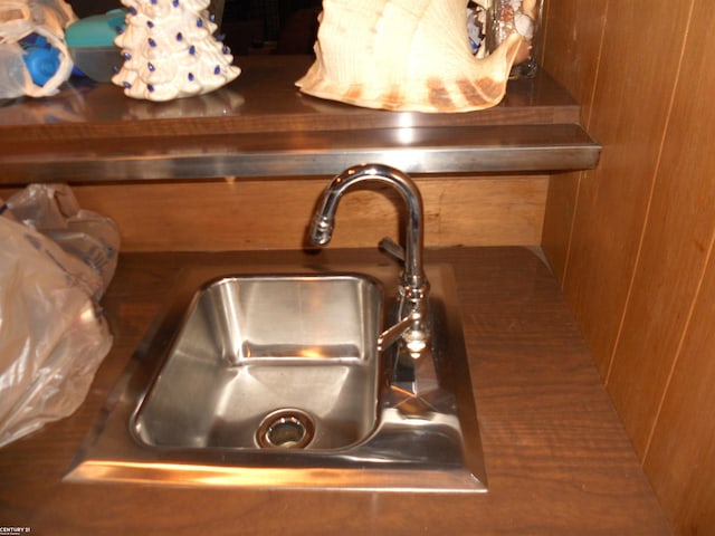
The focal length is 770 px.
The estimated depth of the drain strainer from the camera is 108.0 cm.
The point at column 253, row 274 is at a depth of 116.2 cm.
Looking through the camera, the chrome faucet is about 98.2 cm away.
